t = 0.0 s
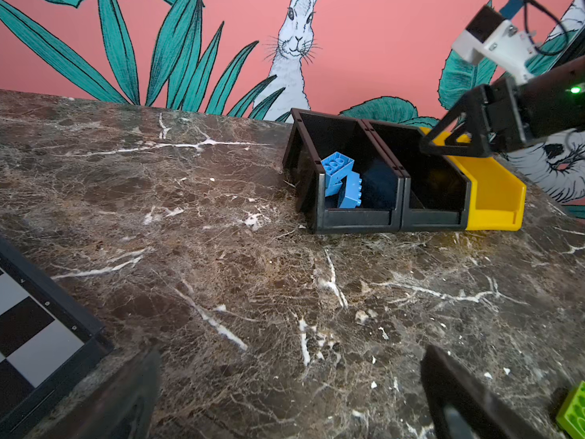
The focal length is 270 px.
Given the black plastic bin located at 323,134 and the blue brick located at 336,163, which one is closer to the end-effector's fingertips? blue brick
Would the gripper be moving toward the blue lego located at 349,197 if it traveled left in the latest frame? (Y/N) N
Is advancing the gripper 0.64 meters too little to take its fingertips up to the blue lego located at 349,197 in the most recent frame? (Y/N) N
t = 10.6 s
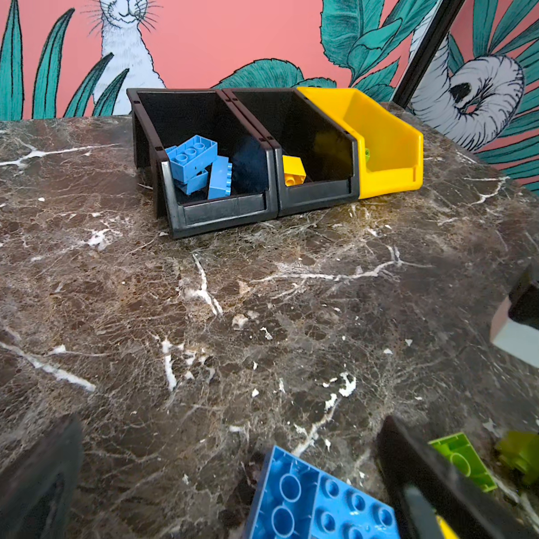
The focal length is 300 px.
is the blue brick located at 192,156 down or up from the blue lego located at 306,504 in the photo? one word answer up
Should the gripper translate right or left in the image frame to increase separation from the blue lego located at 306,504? left
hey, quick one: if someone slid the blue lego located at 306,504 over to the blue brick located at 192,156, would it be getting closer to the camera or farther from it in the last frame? farther
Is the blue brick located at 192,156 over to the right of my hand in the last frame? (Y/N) N
